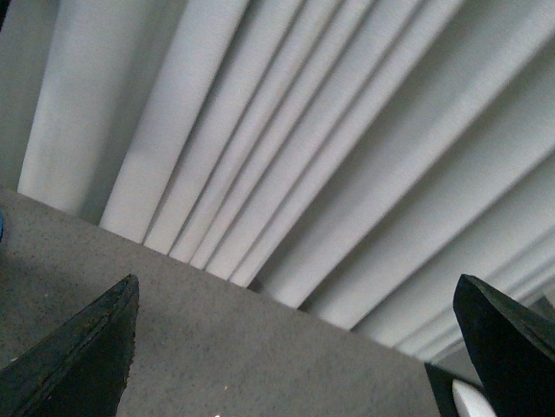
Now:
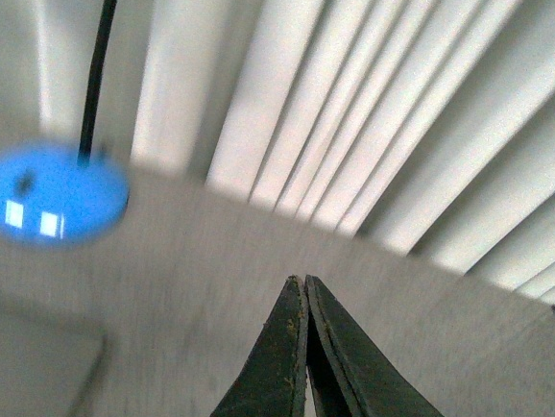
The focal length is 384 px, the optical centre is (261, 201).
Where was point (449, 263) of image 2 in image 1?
[336, 320]
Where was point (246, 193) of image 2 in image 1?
[138, 243]
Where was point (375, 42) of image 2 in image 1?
[266, 113]
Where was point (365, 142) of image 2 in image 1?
[256, 202]
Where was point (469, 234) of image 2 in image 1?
[352, 295]
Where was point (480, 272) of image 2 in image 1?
[364, 329]
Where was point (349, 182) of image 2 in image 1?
[241, 237]
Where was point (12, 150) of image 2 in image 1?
out of view
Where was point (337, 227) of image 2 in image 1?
[229, 279]
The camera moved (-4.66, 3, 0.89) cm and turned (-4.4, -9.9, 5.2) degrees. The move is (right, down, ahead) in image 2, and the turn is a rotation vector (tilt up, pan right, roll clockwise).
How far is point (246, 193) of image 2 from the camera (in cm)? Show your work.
Match in image 1: (138, 243)
Lens distortion: small
Corrected for the turn = (138, 243) rotated by (4.4, 9.9, -5.2) degrees = (211, 220)
Disparity in x = 211 - 246 = -35 px
Pixels from centre = 211 - 261 = -50 px
Depth = (focal length * move right - pixels from centre * move ahead) / disparity = (384 * (-4.66) - (-50) * 0.89) / (-35) = (-1789.44 - (-44.5)) / (-35) = -1744.94 / (-35) = 49.9 cm
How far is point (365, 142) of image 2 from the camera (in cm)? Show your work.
Match in image 1: (256, 202)
Lens distortion: small
Corrected for the turn = (256, 202) rotated by (4.4, 9.9, -5.2) degrees = (322, 170)
Disparity in x = 322 - 365 = -43 px
Pixels from centre = 322 - 261 = 61 px
Depth = (focal length * move right - pixels from centre * move ahead) / disparity = (384 * (-4.66) - 61 * 0.89) / (-43) = (-1789.44 - 54.29) / (-43) = -1843.73 / (-43) = 42.9 cm
